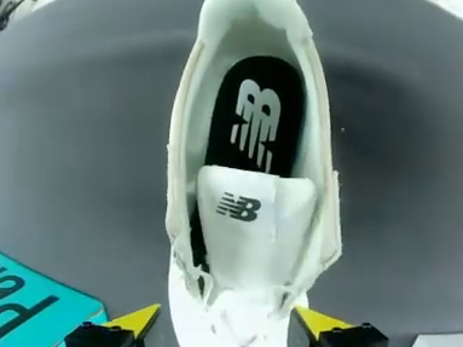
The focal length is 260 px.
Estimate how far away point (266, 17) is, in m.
0.093
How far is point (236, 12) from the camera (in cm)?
9.2
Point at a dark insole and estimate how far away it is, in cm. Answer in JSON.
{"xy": [259, 111], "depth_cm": 15.1}
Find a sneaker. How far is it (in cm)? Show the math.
Pixel: (254, 230)
Edge pixels: (169, 192), (336, 182)
Span in the image = sqrt((336 - 169)**2 + (192 - 182)**2) = 167 px
Actual span ~ 8.0 cm
Distance = focal length * actual span / span in the image = 260 * 8.0 / 167 = 12.5 cm
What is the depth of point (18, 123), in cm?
24.1
